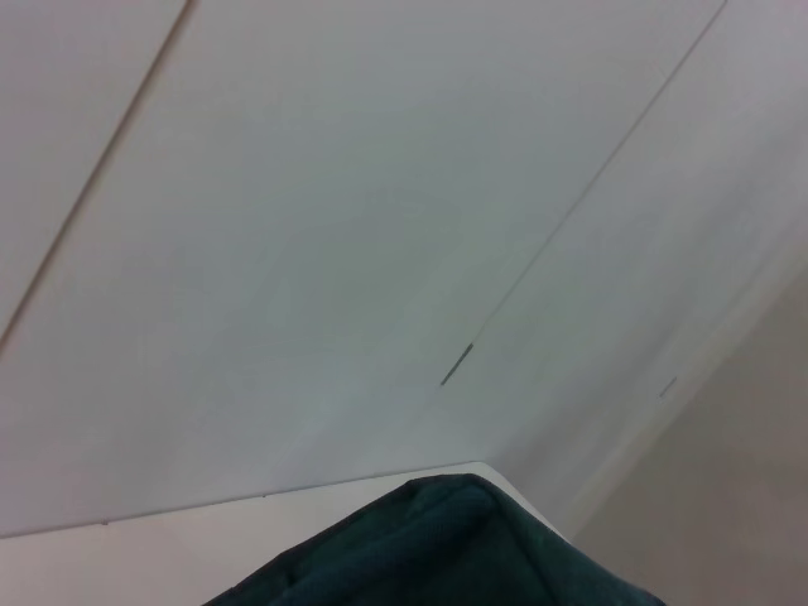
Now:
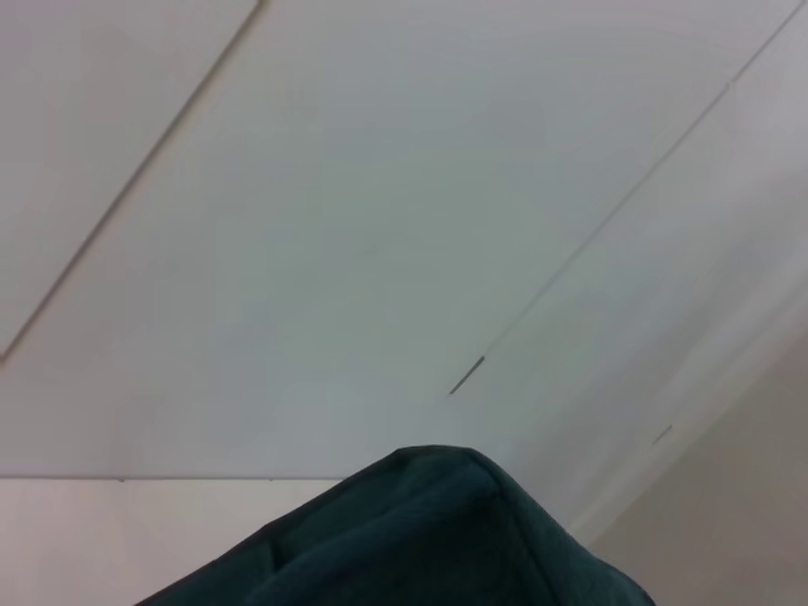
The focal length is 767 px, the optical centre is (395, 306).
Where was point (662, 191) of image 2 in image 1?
[638, 158]
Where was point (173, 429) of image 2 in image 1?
[151, 466]
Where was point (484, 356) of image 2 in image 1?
[471, 345]
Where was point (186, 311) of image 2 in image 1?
[144, 352]
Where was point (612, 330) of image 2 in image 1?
[602, 299]
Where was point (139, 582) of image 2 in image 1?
out of view
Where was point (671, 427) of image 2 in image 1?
[673, 380]
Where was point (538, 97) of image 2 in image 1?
[494, 86]
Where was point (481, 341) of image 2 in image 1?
[466, 331]
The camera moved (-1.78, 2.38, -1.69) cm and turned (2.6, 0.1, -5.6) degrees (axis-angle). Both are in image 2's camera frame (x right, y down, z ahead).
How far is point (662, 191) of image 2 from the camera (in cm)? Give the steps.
In image 1: (638, 158)
Lens distortion: small
With the camera's turn undone = (638, 158) rotated by (-2.6, -0.1, 5.6) degrees = (646, 218)
Disparity in y = 218 - 191 = 27 px
Pixels from centre = 218 - 306 = -88 px
Depth = (focal length × move down - pixels from centre × move ahead) / disparity = (767 × 2.38 - (-88) × (-1.69)) / 27 = (1825.46 - 148.72) / 27 = 1676.74 / 27 = 62.1 cm
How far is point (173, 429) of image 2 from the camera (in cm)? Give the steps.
In image 1: (151, 466)
Lens distortion: small
With the camera's turn undone = (151, 466) rotated by (-2.6, -0.1, 5.6) degrees = (131, 478)
Disparity in y = 478 - 429 = 49 px
Pixels from centre = 478 - 306 = 172 px
Depth = (focal length × move down - pixels from centre × move ahead) / disparity = (767 × 2.38 - 172 × (-1.69)) / 49 = (1825.46 - (-290.68)) / 49 = 2116.14 / 49 = 43.2 cm
